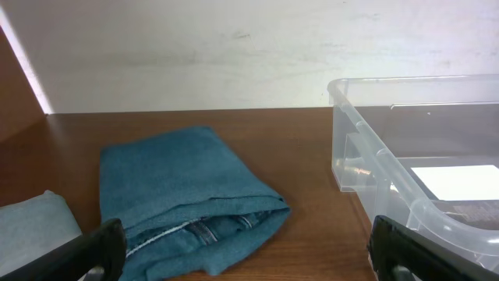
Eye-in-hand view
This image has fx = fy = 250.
The gripper backs away from the blue cloth at (199,213) by moving to the right.
Side of the gripper the pale grey cloth at (39,225) is on (as seen in the image): left
